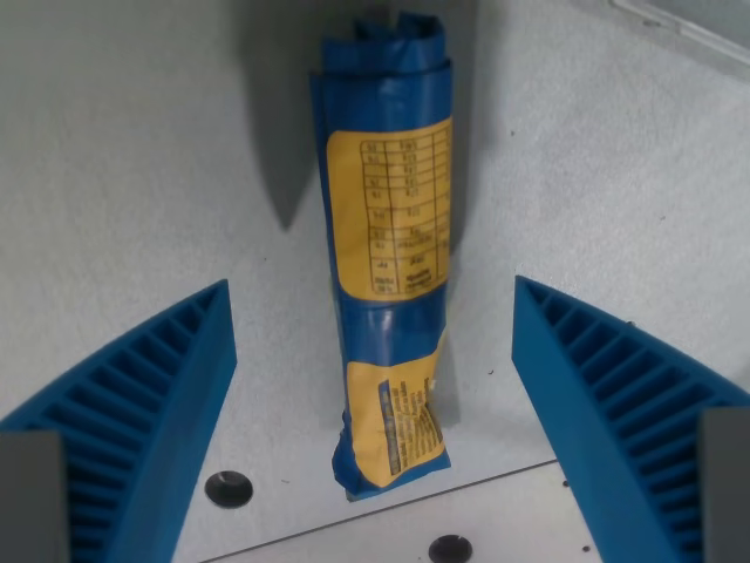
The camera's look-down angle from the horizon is 65 degrees.
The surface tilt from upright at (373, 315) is 75 degrees.
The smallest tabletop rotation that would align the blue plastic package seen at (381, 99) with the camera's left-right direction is 87 degrees.
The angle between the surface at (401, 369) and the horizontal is 11 degrees.
